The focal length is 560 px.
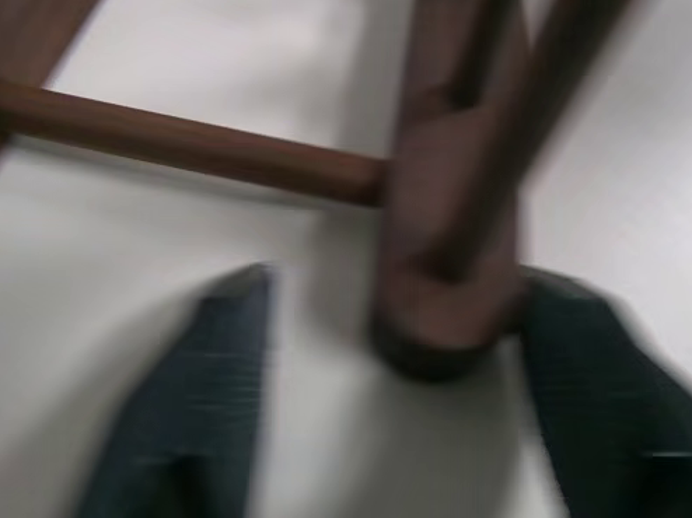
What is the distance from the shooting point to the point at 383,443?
9.5 centimetres

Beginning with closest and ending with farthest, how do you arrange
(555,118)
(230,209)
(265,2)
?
(555,118), (230,209), (265,2)

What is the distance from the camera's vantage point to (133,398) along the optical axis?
0.233 feet

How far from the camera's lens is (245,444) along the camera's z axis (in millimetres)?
80

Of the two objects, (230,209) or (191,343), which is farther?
(230,209)

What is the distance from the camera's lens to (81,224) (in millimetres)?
112

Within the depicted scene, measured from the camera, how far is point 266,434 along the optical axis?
0.093 metres

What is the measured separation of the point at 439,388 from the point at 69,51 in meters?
0.120

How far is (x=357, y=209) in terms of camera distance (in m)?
0.116

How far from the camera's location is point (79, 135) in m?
0.113

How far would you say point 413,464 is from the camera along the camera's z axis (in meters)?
0.094

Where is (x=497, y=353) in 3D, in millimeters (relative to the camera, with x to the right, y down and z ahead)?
(28, 18, 103)

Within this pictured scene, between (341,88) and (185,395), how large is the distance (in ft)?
0.293

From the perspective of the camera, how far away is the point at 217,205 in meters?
0.115

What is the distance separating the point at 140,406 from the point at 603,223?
0.102m

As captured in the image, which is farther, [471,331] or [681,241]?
[681,241]

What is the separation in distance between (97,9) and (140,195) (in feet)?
0.216

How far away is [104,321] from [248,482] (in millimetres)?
43

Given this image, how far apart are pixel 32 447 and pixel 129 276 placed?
0.033 m

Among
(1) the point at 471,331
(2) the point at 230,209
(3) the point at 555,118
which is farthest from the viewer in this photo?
(2) the point at 230,209

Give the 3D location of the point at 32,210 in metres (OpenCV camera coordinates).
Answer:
(-0.064, -0.010, 0.111)

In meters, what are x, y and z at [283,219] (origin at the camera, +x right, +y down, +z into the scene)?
(-0.013, -0.008, 0.114)

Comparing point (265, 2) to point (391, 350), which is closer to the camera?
point (391, 350)
